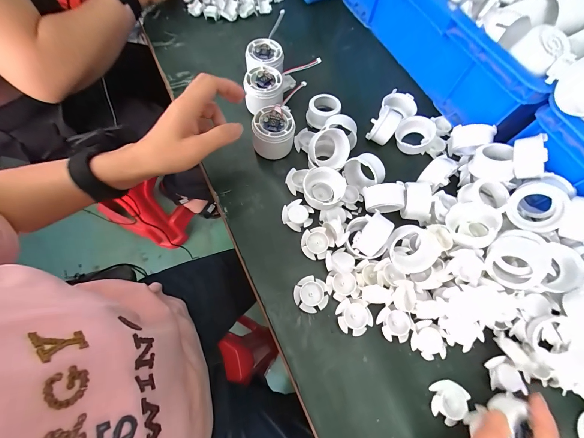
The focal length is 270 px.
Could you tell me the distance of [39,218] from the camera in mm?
302

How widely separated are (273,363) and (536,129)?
0.94 meters

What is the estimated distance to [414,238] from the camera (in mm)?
346

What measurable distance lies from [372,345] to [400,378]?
44mm

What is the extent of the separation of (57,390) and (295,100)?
443 mm

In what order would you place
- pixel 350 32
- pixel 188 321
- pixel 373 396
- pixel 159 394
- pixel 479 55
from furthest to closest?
pixel 350 32 > pixel 188 321 > pixel 479 55 > pixel 373 396 > pixel 159 394

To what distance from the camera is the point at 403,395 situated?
11.59 inches

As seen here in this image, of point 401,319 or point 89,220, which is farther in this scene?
point 89,220

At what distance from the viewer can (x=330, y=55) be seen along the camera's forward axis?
0.52 meters

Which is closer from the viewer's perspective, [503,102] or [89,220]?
[503,102]

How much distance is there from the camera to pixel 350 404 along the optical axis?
0.944ft

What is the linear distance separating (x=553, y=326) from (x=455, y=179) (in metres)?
0.21

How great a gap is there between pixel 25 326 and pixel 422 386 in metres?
0.36

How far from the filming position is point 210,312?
503 mm

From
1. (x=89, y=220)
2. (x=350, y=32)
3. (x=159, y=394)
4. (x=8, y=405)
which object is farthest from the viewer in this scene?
(x=89, y=220)

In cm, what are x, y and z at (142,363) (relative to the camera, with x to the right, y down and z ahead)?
(-12.1, 11.8, 21.7)

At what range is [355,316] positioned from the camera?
0.32 m

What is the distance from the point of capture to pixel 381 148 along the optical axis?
0.42 metres

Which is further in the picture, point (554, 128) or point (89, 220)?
point (89, 220)

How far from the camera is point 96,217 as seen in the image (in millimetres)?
932

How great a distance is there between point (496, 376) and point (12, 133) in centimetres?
88.7

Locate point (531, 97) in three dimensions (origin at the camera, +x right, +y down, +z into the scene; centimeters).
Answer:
(29.0, -14.7, 32.4)

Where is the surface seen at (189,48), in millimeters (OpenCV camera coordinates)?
(-193, -320, 502)
